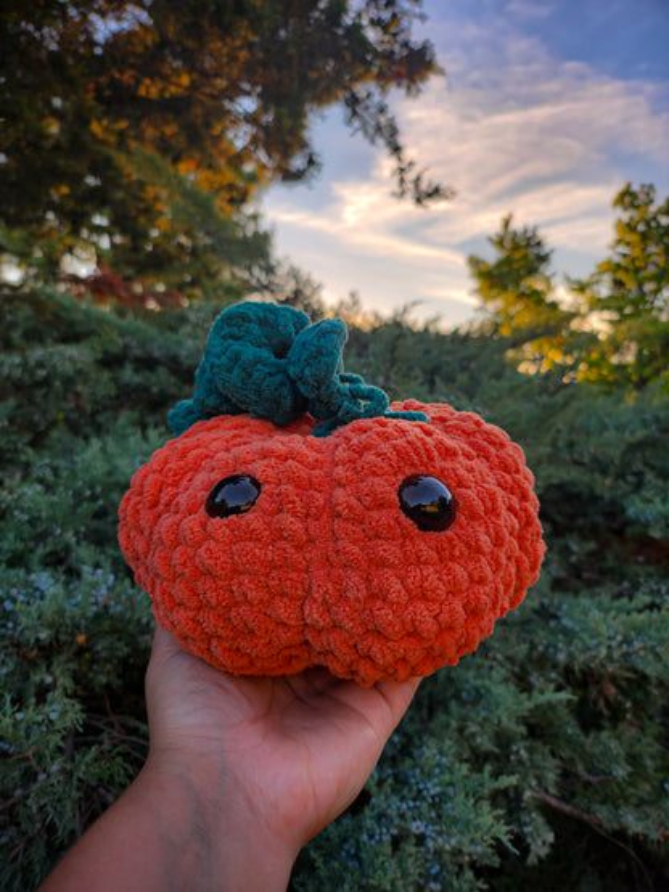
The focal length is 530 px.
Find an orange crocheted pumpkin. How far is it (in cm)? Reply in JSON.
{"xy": [335, 539], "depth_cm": 22.0}
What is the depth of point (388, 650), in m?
0.214
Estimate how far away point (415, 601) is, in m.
0.212
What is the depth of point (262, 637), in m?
0.219
